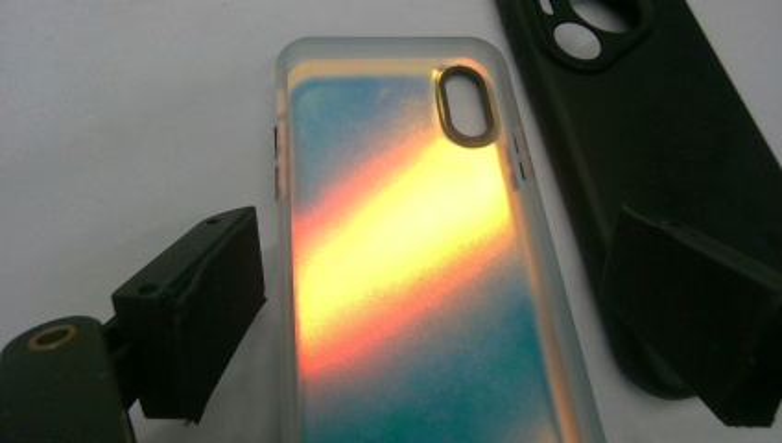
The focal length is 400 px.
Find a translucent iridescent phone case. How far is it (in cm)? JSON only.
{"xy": [432, 355], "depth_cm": 10.4}
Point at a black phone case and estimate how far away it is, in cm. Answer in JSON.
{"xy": [666, 167], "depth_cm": 12.6}
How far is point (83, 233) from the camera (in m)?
0.105
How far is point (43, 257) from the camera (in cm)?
10.1
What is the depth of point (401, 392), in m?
0.100
